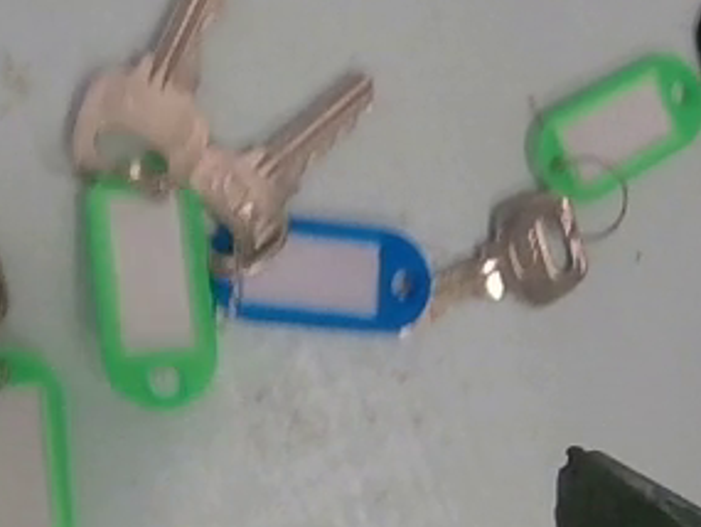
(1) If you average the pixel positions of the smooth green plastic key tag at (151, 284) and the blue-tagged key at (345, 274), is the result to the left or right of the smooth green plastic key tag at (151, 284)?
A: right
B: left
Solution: A
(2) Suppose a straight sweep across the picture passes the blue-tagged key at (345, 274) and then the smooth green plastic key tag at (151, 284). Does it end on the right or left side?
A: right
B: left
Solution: B
